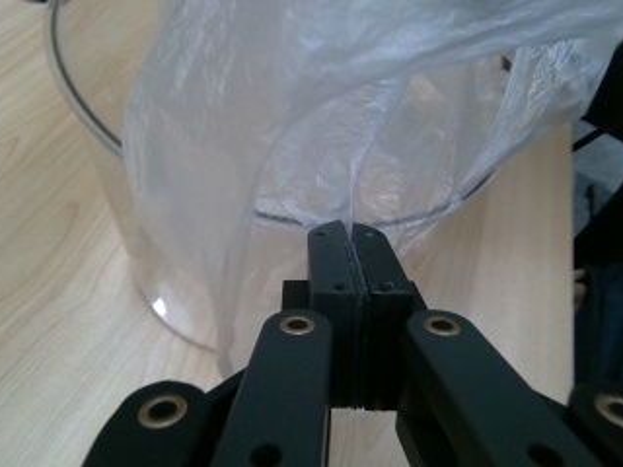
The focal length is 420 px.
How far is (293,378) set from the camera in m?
0.06

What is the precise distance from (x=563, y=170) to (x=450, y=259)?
19.1 cm

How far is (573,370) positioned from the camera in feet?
1.01

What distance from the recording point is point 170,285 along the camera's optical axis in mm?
246

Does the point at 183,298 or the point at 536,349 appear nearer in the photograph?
the point at 183,298

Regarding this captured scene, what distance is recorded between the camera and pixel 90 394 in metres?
0.21

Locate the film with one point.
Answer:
[349, 209]

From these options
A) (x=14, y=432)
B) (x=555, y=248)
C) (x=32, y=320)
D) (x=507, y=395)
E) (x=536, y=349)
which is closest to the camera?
(x=507, y=395)

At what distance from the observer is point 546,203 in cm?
38.4

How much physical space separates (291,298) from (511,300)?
273 millimetres

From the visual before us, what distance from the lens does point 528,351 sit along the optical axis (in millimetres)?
296

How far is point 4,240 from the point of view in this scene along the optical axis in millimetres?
243

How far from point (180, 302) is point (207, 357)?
3.5 cm

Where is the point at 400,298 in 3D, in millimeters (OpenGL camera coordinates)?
(17, -13, -82)

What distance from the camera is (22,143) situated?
280 mm

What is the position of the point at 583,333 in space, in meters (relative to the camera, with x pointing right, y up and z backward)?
(0.211, -0.078, -0.329)

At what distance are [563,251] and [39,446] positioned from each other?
0.39m

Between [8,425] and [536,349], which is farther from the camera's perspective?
[536,349]
